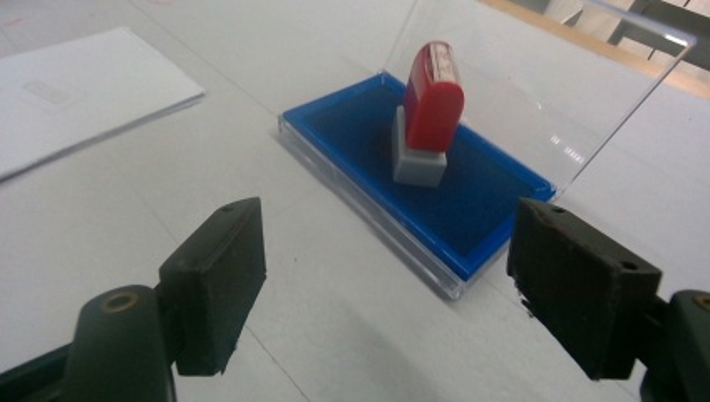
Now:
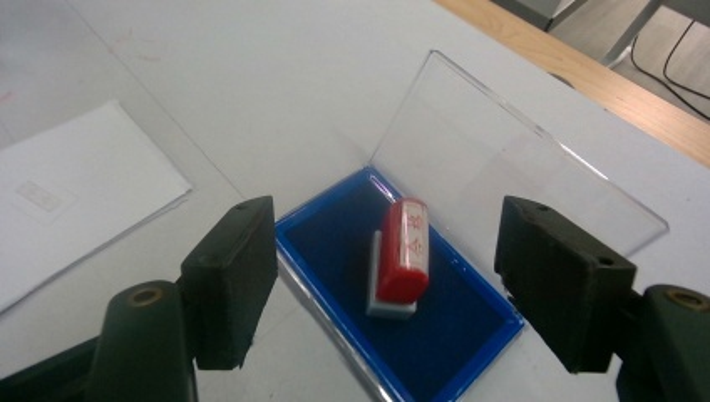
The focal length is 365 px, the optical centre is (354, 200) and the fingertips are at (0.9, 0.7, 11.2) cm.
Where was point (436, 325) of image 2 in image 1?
[466, 193]
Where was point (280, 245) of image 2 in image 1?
[302, 126]
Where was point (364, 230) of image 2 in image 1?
[383, 118]
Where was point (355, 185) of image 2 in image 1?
[370, 87]
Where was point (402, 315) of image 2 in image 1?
[433, 175]
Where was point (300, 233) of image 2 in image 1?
[321, 118]
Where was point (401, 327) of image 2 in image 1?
[431, 192]
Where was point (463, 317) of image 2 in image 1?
[492, 186]
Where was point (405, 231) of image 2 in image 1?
[436, 60]
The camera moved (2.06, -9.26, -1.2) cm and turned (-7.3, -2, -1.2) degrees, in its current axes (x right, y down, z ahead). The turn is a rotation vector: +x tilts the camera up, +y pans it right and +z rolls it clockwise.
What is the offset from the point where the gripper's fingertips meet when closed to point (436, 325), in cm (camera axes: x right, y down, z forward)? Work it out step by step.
Same point in image 1: (466, 193)
Lens distortion: small
Corrected for the turn = (466, 193) rotated by (7.3, 2, 1.2) degrees = (482, 148)
Parallax in y = 148 - 325 = -177 px
Pixels from centre = 148 - 200 = -52 px
Depth = (focal length * move down - pixels from centre * move ahead) / parallax = (365 * (-9.26) - (-52) * (-1.2)) / (-177) = (-3379.9 - 62.4) / (-177) = -3442.3 / (-177) = 19.4 cm
Right of the camera = (x - centre x) * depth / focal length = (436 - 354) * 19.4 / 365 = 4.4 cm
Down from the camera = (y - centre y) * depth / focal length = (325 - 200) * 19.4 / 365 = 6.6 cm
From the fingertips = (right, down, depth) - fingertips = (4.4, 6.6, 19.4) - (0.9, 0.7, 11.2) = (3.5, 5.9, 8.2) cm
Between the fingers? no
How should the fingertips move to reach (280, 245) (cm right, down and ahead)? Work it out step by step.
Same point in image 1: (302, 126)
Lens distortion: small
Corrected for the turn = (302, 126) rotated by (7.3, 2, 1.2) degrees = (315, 75)
Parallax in y = 75 - 245 = -170 px
Pixels from centre = 75 - 200 = -125 px
Depth = (focal length * move down - pixels from centre * move ahead) / parallax = (365 * (-9.26) - (-125) * (-1.2)) / (-170) = (-3379.9 - 150) / (-170) = -3529.9 / (-170) = 20.8 cm
Right of the camera = (x - centre x) * depth / focal length = (280 - 354) * 20.8 / 365 = -4.2 cm
Down from the camera = (y - centre y) * depth / focal length = (245 - 200) * 20.8 / 365 = 2.6 cm
From the fingertips = (right, down, depth) - fingertips = (-4.2, 2.6, 20.8) - (0.9, 0.7, 11.2) = (-5.1, 1.9, 9.6) cm
Between the fingers? no
